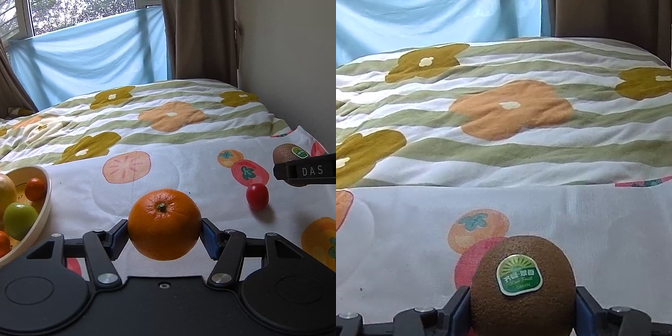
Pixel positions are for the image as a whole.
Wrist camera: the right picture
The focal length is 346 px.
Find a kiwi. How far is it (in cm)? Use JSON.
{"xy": [523, 298], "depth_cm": 12.0}
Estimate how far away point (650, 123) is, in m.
0.67
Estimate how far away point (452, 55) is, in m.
1.04
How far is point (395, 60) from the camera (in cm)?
109.5
